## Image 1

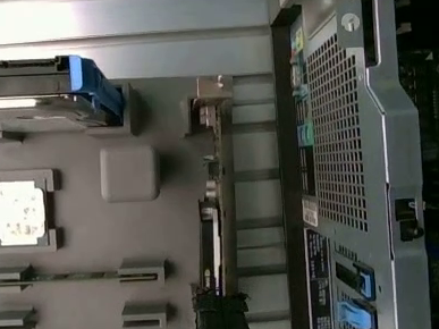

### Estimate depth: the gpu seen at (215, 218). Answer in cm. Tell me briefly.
Estimated at 28.9 centimeters.

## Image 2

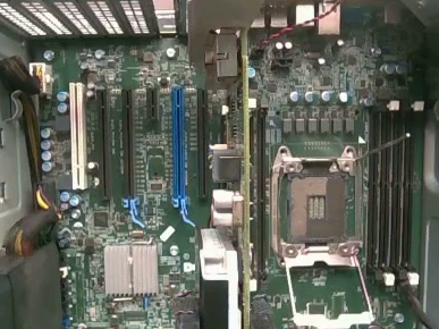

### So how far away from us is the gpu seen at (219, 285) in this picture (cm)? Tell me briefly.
Its depth is about 12.3 centimeters.

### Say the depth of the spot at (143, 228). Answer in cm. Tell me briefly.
I'd say 37.3 centimeters.

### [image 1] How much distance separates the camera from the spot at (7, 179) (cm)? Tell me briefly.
It's about 33.9 centimeters away.

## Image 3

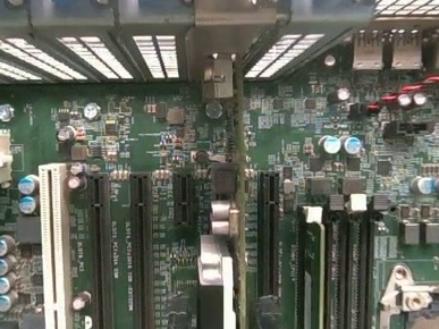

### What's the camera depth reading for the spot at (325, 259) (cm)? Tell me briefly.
22.0 centimeters from the camera.

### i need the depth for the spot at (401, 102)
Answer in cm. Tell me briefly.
The spot at (401, 102) sits about 21.2 centimeters away.

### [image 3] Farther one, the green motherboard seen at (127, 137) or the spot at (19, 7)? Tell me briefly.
Looks like the green motherboard seen at (127, 137).

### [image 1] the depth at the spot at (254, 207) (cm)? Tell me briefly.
Around 37.1 centimeters.

